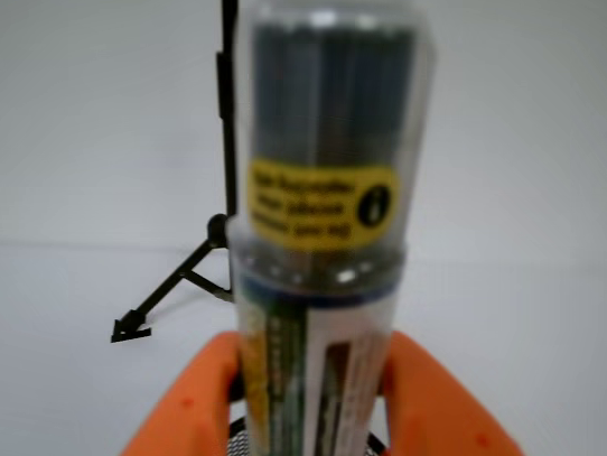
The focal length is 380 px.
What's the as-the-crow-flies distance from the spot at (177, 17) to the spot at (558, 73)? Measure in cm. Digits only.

34.1

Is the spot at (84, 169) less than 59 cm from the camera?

Yes.

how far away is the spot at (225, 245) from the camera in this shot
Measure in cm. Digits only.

30.4

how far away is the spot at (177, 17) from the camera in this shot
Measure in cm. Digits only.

34.0

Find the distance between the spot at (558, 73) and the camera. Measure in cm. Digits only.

35.4

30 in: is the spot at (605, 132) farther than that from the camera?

No.

